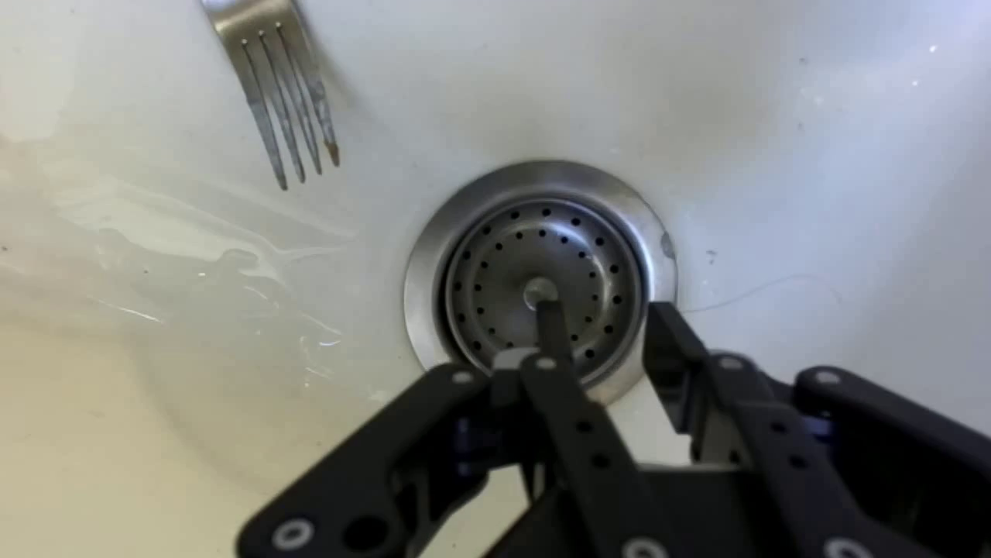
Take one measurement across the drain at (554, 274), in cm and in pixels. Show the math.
Physical size ≈ 10.9 cm
Opposite edges: (411, 249), (676, 297)
Size in the image = √((676 − 411)² + (297 − 249)²) = 269 px
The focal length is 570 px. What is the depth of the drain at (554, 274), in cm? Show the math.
Depth = focal length × physical size / size in the image = 570 × 10.9 / 269 = 23.1 cm
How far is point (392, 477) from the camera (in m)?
0.09
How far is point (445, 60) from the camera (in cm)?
19.7
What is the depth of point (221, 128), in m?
0.20
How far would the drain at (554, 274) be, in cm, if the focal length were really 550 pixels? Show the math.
Depth = focal length × physical size / size in the image = 550 × 10.9 / 269 = 22.3 cm
